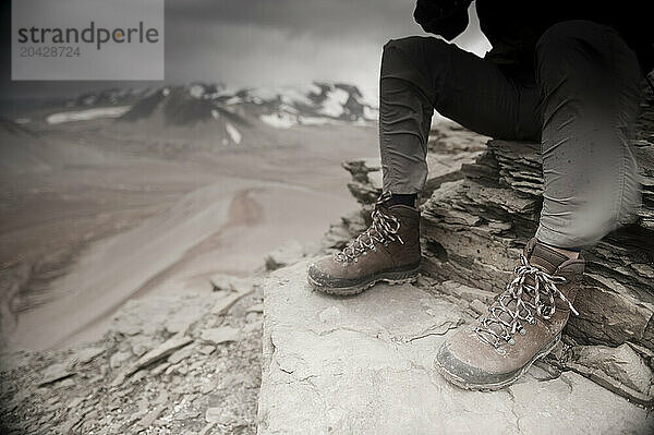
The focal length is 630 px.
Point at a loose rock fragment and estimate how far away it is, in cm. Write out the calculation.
Location: (220, 335)
Endpoints: (201, 336), (240, 334)
Size in the image = sqrt((240 - 201)**2 + (336 - 334)**2) = 39 px
Real size ~ 10.4 cm
Distance from the camera = focal length * real size / size in the image = 630 * 10.4 / 39 = 168.0 cm
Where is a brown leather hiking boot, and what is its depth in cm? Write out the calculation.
Location: (515, 323)
Endpoints: (459, 386), (580, 257)
Size in the image = sqrt((580 - 459)**2 + (386 - 257)**2) = 177 px
Real size ~ 29.0 cm
Distance from the camera = focal length * real size / size in the image = 630 * 29.0 / 177 = 103.2 cm
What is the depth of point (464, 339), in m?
1.04
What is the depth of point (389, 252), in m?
1.32
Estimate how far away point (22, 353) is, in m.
1.74
